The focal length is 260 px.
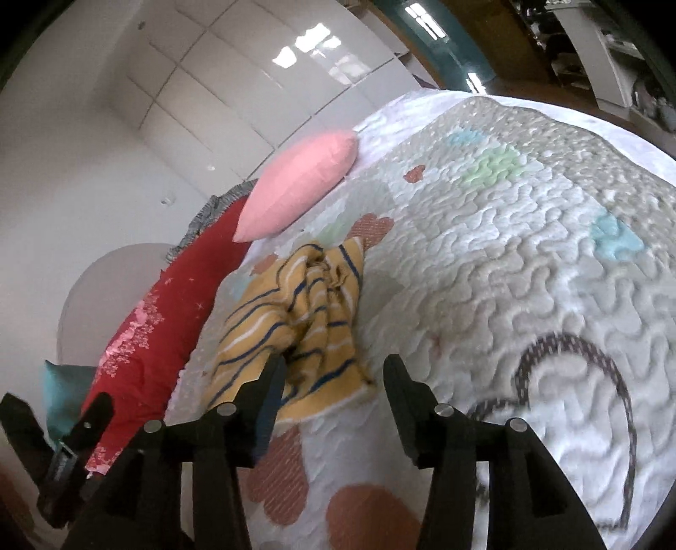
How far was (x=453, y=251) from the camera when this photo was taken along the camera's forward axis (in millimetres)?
211

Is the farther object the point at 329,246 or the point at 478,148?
the point at 329,246

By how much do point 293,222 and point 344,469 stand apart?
2.034 feet

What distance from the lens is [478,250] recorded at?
19.0 cm

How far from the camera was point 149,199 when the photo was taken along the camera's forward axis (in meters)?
1.653

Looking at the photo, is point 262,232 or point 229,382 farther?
point 262,232

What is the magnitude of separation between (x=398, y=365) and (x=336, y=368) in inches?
3.31

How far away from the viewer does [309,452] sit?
180mm

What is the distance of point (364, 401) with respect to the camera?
18.2cm

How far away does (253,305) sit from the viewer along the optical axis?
0.879ft

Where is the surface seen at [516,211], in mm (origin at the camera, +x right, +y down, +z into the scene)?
(159, -69, 176)

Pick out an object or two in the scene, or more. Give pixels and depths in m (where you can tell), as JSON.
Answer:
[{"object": "red pillow", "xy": [178, 322], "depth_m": 0.615}, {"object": "teal cushion", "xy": [64, 381]}]

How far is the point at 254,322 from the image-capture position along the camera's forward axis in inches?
9.31

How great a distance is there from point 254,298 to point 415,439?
0.259m

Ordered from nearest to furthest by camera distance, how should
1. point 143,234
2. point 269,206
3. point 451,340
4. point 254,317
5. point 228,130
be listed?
point 451,340, point 254,317, point 269,206, point 143,234, point 228,130

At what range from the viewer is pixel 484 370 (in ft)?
0.432

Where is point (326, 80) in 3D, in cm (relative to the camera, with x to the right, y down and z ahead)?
(-5.4, -162.5, 152.0)

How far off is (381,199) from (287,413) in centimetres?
32.6
